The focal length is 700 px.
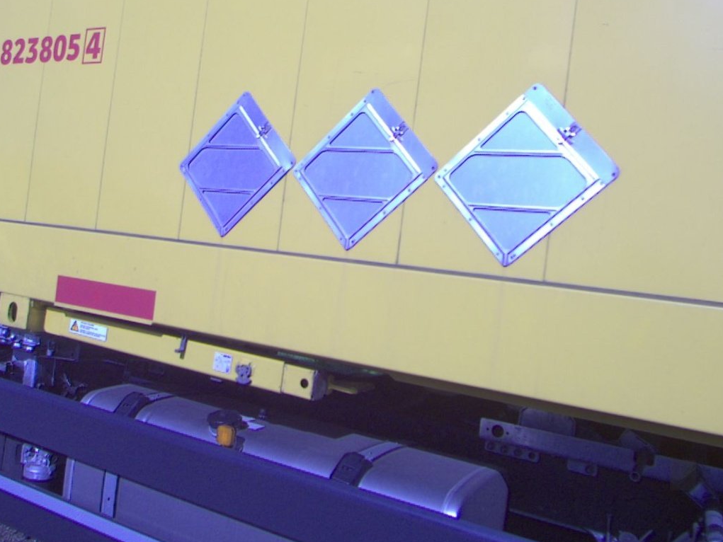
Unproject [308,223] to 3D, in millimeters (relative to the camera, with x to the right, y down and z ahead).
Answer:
(-168, -142, 2152)

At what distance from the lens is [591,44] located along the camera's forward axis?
6.04 feet

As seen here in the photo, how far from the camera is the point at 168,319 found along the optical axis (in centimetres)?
233

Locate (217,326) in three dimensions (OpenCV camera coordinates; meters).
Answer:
(-0.47, 0.17, 2.25)

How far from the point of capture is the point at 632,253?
182cm

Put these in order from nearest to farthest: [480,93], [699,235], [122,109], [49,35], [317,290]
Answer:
[699,235], [480,93], [317,290], [122,109], [49,35]

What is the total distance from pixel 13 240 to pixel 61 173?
36 centimetres

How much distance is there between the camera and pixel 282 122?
2.18 metres

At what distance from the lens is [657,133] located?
5.84 ft

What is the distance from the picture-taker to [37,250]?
2616 millimetres

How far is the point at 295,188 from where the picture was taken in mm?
2156

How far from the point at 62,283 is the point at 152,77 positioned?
82cm

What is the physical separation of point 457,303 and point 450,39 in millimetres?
717

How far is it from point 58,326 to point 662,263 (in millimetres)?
2112

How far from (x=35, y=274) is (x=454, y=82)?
1.74 m

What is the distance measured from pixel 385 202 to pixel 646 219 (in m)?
0.67

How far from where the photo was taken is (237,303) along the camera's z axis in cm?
222

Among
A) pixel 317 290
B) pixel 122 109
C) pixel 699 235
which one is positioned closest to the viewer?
pixel 699 235

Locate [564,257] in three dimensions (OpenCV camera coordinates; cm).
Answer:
(51, -3, 187)

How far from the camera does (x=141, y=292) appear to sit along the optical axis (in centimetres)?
240

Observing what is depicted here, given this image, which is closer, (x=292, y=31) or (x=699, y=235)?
(x=699, y=235)

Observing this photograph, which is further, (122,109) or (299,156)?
(122,109)

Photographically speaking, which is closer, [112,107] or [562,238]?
[562,238]
